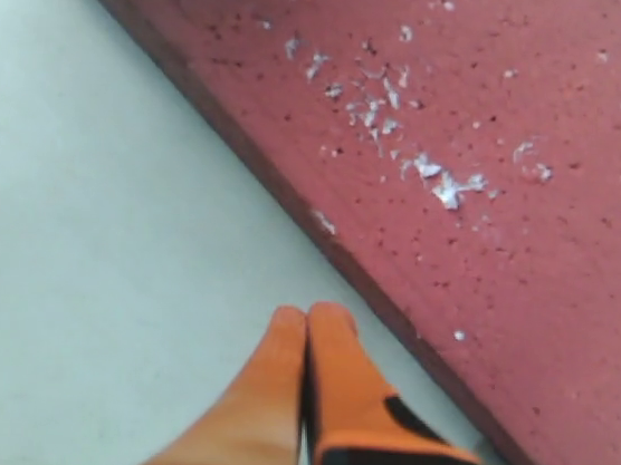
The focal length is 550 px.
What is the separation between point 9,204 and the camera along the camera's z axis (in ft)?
0.523

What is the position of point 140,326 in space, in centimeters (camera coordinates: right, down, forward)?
(-5.1, 2.8, 16.7)

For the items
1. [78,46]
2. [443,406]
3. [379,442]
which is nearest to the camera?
[379,442]

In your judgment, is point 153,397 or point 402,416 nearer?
point 402,416

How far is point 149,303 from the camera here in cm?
16.8

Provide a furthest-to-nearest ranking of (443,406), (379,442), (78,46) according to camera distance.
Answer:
(443,406)
(78,46)
(379,442)

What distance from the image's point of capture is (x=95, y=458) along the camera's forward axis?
16.6 centimetres

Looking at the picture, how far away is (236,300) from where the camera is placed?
0.562ft

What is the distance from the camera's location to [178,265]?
0.169 m

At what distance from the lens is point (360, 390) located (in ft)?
0.276

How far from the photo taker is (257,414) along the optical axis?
0.077m

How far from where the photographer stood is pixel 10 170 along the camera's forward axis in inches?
6.26

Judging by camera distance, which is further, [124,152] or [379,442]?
[124,152]

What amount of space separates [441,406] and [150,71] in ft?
0.458

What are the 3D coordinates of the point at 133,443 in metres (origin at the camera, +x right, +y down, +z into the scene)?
(-0.052, 0.062, 0.167)

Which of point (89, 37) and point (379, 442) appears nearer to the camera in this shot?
point (379, 442)

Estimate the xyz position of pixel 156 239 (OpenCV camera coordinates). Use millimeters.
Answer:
(-46, 2, 167)

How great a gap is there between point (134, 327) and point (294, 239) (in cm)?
5.4

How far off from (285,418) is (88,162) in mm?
117

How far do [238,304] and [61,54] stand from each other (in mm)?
91

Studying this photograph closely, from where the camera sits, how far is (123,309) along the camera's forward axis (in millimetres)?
166

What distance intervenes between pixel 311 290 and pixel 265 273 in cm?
1.5
